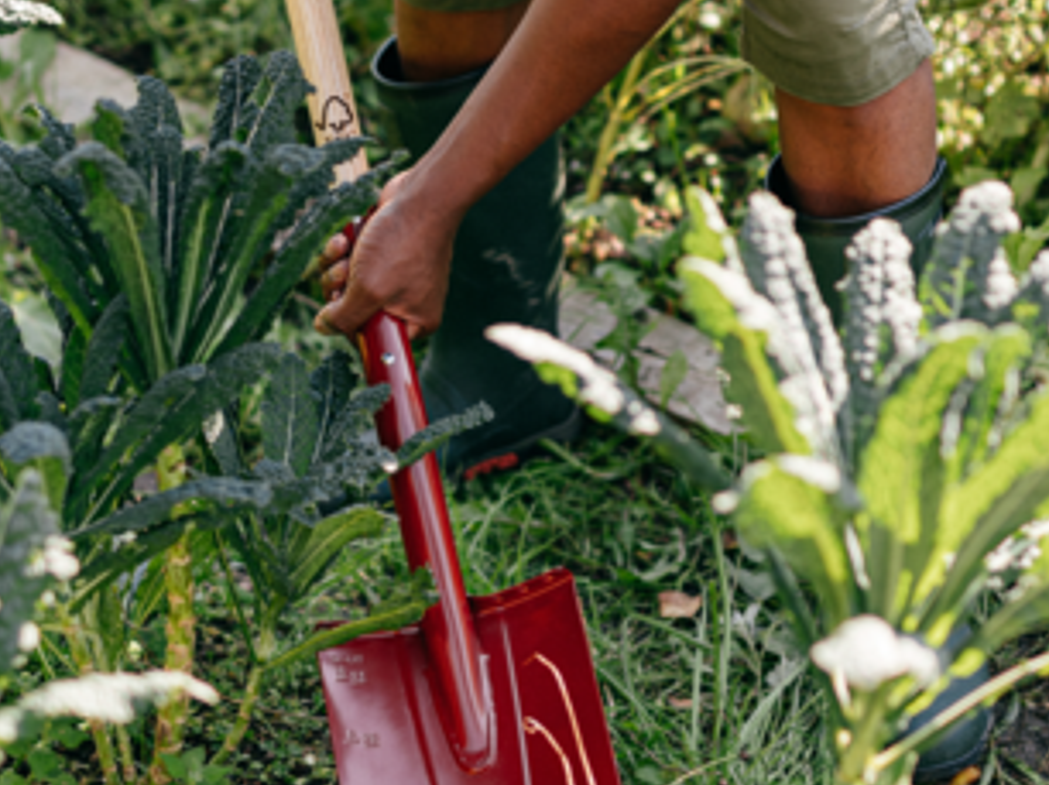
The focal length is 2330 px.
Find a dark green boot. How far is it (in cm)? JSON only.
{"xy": [831, 289], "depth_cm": 178.9}
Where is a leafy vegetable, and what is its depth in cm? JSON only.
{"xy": [947, 478], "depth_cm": 125.7}
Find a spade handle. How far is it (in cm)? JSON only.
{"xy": [334, 121], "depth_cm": 173.8}
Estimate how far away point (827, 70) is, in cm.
167.4
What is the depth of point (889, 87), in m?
1.694
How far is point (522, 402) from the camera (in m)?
2.012
